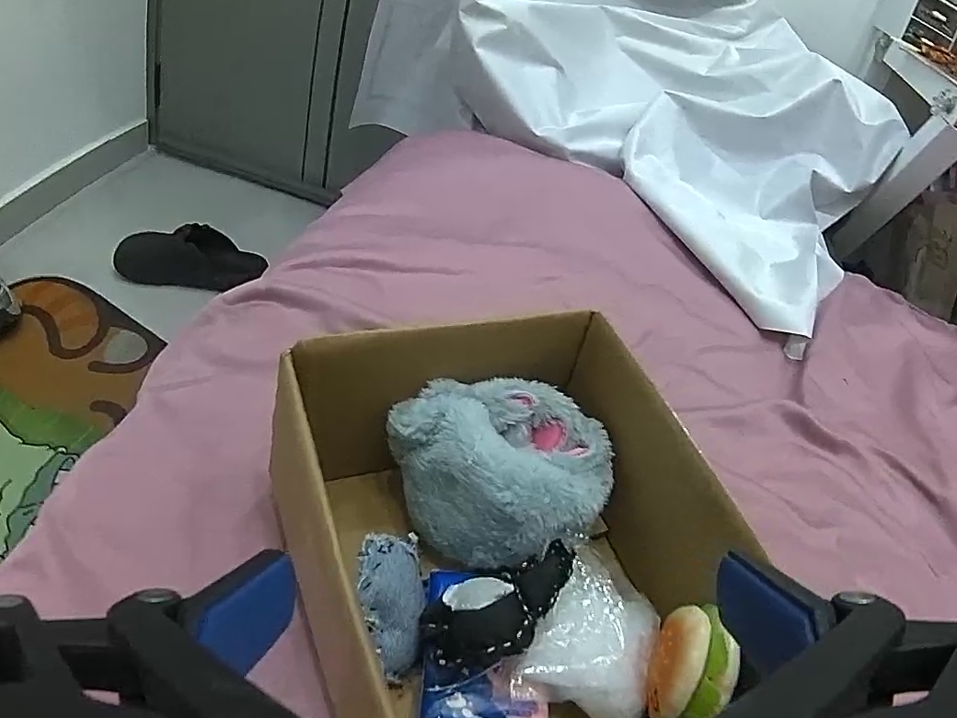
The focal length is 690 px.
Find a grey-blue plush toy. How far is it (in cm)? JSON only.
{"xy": [502, 462], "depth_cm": 28.1}
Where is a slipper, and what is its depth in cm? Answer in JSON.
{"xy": [195, 254], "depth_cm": 105.6}
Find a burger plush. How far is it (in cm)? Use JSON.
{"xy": [697, 657], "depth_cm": 23.7}
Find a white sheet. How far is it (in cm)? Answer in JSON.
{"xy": [543, 14], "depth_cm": 64.1}
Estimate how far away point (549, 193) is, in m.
0.59
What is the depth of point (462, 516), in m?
0.29
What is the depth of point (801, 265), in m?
0.56
